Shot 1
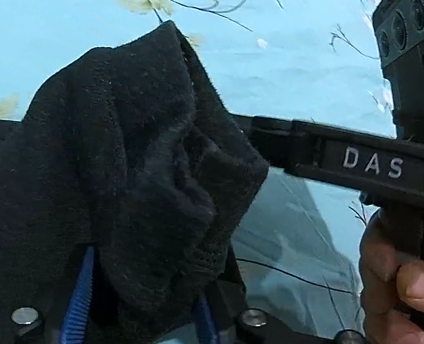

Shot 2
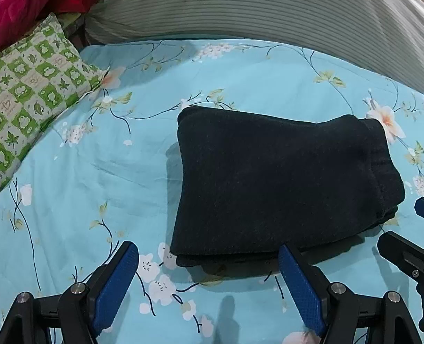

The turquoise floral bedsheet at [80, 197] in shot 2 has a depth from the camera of 232 mm.
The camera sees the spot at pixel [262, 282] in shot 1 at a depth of 226 mm.
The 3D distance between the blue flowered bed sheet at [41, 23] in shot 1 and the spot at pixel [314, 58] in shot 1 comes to 285 mm.
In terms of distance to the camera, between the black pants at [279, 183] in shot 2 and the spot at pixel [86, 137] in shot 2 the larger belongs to the spot at pixel [86, 137] in shot 2.
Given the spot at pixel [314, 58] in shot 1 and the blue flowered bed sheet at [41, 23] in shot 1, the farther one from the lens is the spot at pixel [314, 58] in shot 1.
